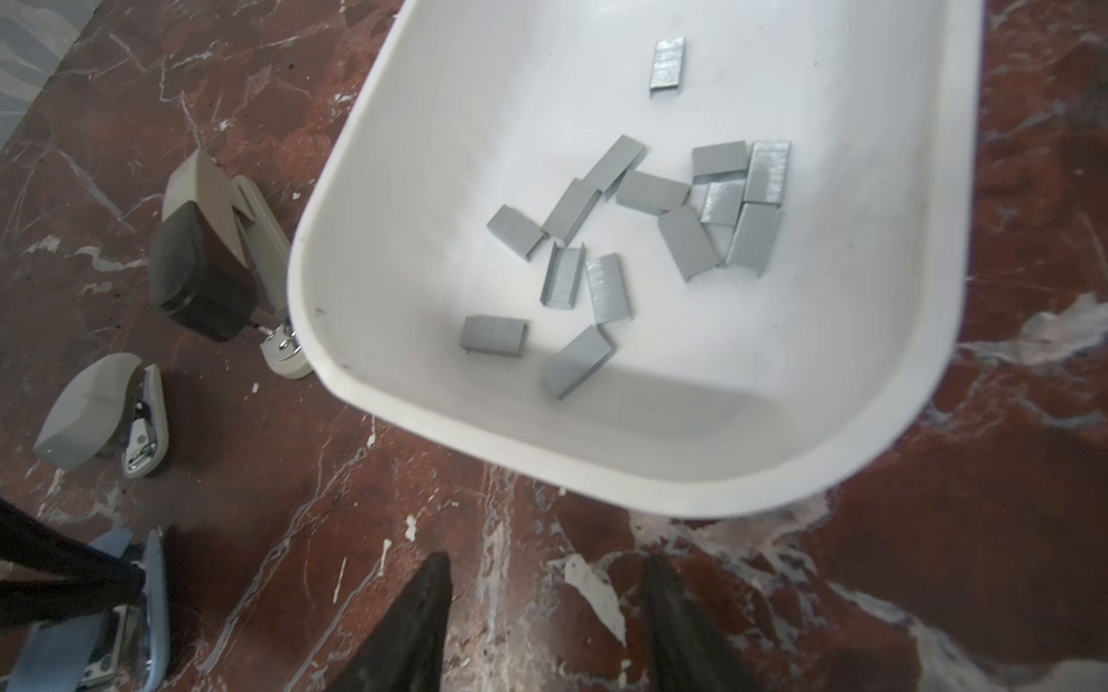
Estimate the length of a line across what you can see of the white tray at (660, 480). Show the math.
True size ≈ 16.0 cm
Edge pixels: (291, 259), (966, 259)
Apparent size = 966 − 291 = 675 px
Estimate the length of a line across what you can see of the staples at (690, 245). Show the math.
True size ≈ 2.6 cm
Edge pixels: (673, 210), (703, 271)
Apparent size = √((703 − 673)² + (271 − 210)²) = 68 px
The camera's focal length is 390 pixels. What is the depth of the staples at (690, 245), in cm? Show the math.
Distance = focal length × true size ÷ apparent size = 390 × 2.6 ÷ 68 = 14.9 cm
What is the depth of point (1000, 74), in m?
0.139
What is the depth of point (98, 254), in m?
0.293
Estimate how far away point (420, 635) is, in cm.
7.2
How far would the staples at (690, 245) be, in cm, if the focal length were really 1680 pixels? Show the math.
Distance = focal length × true size ÷ apparent size = 1680 × 2.6 ÷ 68 = 64.2 cm
